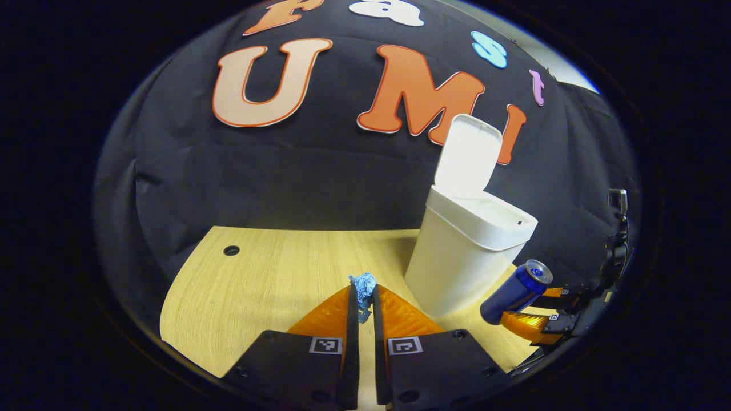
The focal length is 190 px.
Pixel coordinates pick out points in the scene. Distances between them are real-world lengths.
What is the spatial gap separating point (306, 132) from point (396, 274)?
0.499 meters

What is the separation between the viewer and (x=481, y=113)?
436mm

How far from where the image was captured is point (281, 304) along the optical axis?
0.336 meters

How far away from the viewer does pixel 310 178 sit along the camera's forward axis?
0.487 meters

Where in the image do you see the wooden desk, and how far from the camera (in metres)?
[257,285], 0.365 metres

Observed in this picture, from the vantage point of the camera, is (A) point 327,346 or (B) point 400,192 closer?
(A) point 327,346

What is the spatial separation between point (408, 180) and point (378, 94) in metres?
0.303

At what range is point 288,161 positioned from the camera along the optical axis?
0.440 meters

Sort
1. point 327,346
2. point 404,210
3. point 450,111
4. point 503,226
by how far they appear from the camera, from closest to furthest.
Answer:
point 327,346 → point 503,226 → point 450,111 → point 404,210

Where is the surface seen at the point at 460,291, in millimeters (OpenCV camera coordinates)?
(194, 189, 300)

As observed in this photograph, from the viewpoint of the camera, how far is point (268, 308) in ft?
1.036

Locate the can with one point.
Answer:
(516, 291)

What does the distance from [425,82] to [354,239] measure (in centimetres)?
59.8

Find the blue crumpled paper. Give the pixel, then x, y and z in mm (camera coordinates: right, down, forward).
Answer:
(364, 285), at (0, 70, 137)

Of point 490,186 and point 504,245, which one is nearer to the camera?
point 504,245

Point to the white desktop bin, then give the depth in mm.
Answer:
(465, 252), 271 mm

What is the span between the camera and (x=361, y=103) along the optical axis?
0.384m

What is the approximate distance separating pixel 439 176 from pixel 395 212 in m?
0.279

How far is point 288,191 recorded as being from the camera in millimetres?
495

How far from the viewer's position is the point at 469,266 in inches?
10.47

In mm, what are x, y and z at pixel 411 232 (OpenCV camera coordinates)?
(182, 98, 690)
